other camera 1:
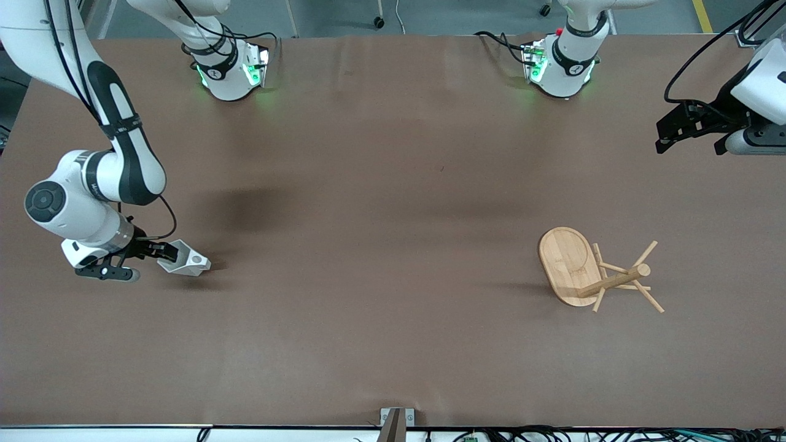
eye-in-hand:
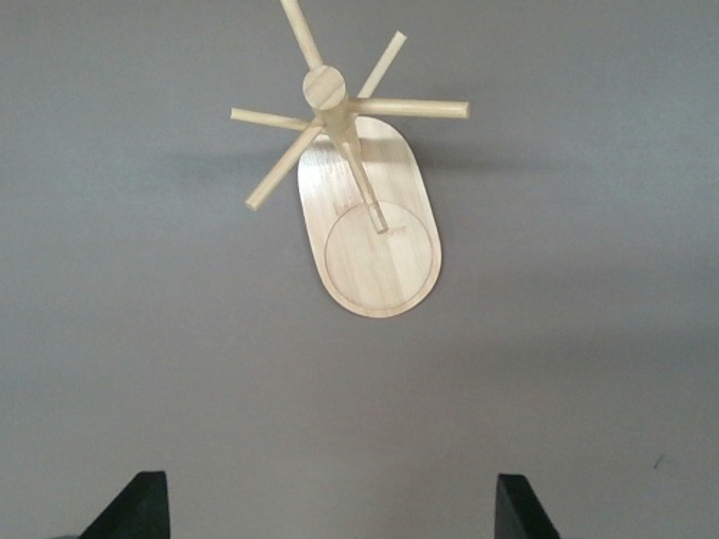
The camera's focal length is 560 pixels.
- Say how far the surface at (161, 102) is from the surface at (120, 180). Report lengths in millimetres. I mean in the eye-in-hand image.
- 97 millimetres.
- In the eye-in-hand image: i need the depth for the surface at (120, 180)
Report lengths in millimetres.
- 621 millimetres.
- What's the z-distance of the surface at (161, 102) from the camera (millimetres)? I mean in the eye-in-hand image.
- 612 millimetres.
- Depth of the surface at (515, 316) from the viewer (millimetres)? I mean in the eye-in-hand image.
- 622 millimetres.
